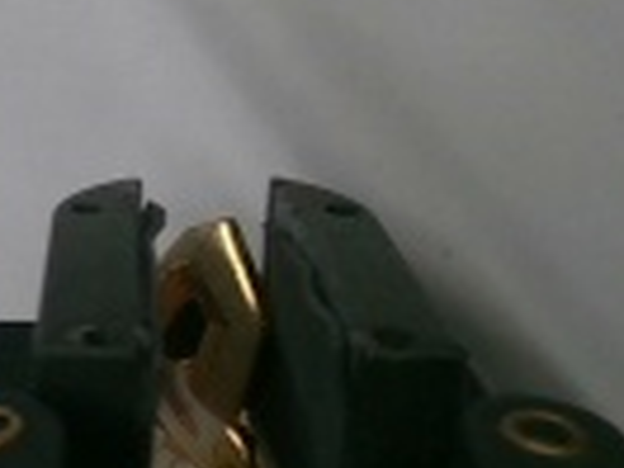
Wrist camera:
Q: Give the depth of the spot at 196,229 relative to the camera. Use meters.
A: 0.110 meters
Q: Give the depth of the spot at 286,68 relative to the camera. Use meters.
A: 0.131 meters
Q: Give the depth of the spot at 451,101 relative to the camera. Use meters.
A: 0.129 meters
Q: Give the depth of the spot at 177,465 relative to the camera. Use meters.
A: 0.093 meters
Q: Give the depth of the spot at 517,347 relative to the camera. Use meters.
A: 0.120 meters
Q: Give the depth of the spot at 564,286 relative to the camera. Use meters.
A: 0.122 meters
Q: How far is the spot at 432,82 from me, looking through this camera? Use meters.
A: 0.130 meters
